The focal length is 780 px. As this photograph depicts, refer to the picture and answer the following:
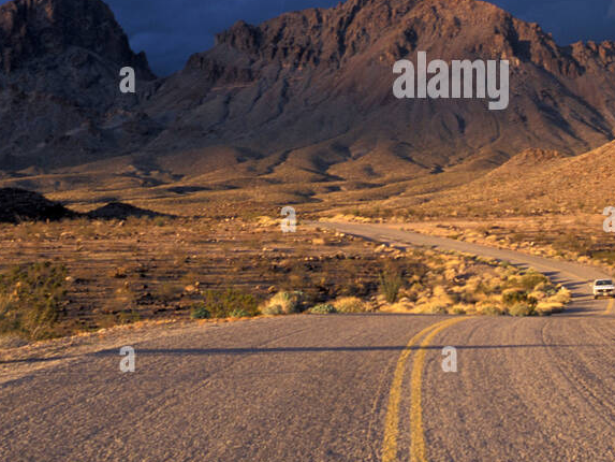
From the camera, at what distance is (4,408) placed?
8.71 m

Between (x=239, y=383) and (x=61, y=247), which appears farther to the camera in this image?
(x=61, y=247)

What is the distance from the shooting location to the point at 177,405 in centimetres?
871

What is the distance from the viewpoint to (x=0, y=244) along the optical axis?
4683cm

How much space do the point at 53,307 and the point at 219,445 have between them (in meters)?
14.3

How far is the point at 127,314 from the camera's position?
22.6 m

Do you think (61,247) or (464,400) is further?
(61,247)

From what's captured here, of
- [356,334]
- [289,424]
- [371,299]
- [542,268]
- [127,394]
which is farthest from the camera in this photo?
[542,268]

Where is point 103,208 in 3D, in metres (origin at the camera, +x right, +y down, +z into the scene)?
(-20.09, -2.54, 84.93)

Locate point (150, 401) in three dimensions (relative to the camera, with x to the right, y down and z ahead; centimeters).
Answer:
(-157, 174, 894)

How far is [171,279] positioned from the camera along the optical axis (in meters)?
31.4

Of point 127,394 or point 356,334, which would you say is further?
point 356,334

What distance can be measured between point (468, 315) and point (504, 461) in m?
15.8

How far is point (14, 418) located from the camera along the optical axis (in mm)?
8288

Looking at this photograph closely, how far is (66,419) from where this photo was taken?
8.20m

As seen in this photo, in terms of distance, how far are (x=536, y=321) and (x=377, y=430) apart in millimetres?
12465

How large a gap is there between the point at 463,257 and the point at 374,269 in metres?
8.07

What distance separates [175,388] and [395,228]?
6691 centimetres

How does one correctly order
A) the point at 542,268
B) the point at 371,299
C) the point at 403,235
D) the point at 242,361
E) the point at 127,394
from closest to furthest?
the point at 127,394 → the point at 242,361 → the point at 371,299 → the point at 542,268 → the point at 403,235

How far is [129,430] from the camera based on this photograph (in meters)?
7.74

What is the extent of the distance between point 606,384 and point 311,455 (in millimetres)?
4645

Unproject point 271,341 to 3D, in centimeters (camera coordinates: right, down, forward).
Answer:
(-54, 183, 1398)

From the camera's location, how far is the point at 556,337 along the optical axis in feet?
48.2
